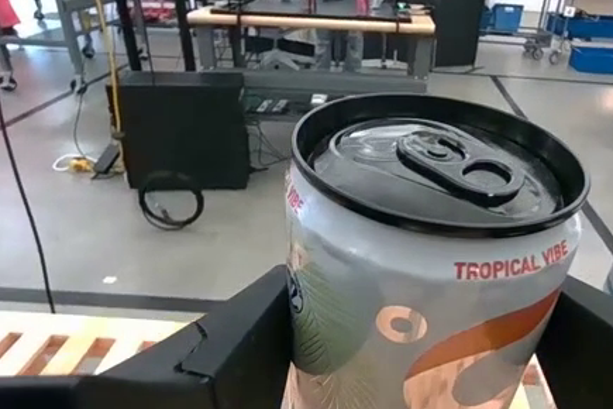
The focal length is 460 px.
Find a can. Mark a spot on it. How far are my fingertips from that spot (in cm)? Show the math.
Where the fingertips would meet: pixel (417, 281), depth ~ 10.9 cm
Can: pixel (438, 188), depth ~ 8.2 cm
Forward = object depth - fingertip depth = 8.2 - 10.9 = -2.7 cm
Right of the fingertips ~ 0.1 cm
Down from the fingertips ~ -2.1 cm
Straight-line distance = sqrt(forward**2 + right**2 + down**2) = sqrt((-2.7)**2 + 0.1**2 + (-2.1)**2) = 3.4 cm
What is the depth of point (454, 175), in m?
0.082
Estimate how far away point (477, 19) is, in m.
4.480
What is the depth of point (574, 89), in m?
4.309
